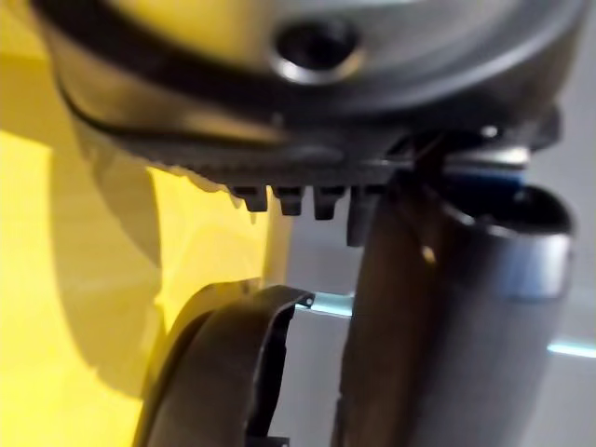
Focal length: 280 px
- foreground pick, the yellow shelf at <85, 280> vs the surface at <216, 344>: the yellow shelf at <85, 280>
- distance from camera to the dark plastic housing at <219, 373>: 0.132 m
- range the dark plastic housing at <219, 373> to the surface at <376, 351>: 0.099 m
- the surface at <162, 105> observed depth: 0.046 m
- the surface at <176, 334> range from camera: 0.145 m
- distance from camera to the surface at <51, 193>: 0.082 m
